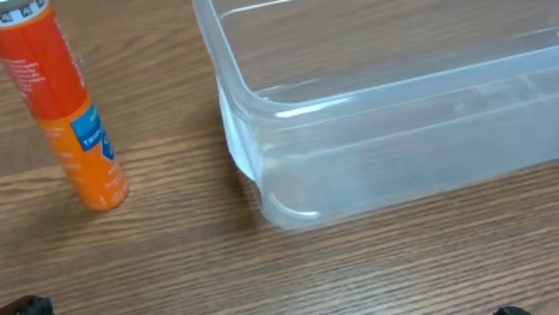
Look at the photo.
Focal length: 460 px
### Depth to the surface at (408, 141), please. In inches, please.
8.3 in

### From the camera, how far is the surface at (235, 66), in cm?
18.1 cm

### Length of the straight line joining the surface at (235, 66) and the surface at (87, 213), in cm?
13.7 cm

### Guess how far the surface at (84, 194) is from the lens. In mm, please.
246 mm

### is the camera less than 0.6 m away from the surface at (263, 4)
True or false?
True

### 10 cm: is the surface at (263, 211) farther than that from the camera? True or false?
True

